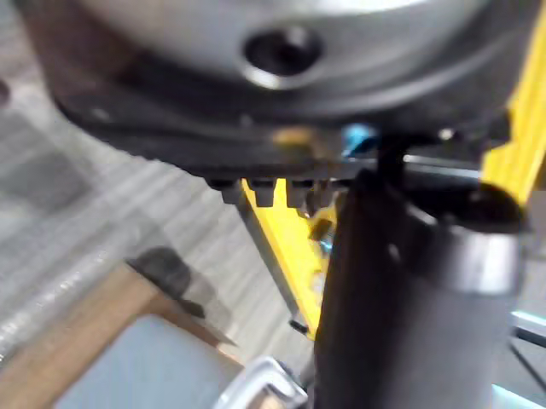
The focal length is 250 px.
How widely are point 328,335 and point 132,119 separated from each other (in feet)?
0.225

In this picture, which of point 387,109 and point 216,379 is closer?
point 387,109

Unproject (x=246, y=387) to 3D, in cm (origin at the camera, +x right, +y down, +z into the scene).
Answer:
(-4.9, 22.3, 33.7)

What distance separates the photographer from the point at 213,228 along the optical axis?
84.6 cm

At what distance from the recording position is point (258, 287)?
112.9cm

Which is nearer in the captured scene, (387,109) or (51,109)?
(387,109)

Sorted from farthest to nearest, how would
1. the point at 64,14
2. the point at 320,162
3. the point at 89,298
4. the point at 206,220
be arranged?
the point at 206,220 > the point at 89,298 > the point at 320,162 > the point at 64,14

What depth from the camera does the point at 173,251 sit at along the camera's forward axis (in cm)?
76.0

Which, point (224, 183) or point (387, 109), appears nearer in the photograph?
point (387, 109)

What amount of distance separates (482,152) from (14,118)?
2.229 feet

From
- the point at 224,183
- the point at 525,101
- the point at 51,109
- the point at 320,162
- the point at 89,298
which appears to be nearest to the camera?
the point at 320,162

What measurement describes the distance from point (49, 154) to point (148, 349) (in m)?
0.426

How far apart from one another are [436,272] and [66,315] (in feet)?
2.609

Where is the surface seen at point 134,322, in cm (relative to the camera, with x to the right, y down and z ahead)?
(-31.5, 22.0, 53.9)

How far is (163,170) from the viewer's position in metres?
0.675

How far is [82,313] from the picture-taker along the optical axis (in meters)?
0.603

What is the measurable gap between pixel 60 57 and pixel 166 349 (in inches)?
20.45

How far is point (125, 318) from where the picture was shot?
1.816ft

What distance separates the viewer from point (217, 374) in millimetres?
380

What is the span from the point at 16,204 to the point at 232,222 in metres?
0.537

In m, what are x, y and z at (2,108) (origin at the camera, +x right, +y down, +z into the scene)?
(-0.495, -0.194, 0.433)

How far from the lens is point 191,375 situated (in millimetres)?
396

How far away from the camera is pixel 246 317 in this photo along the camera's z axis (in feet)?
3.676
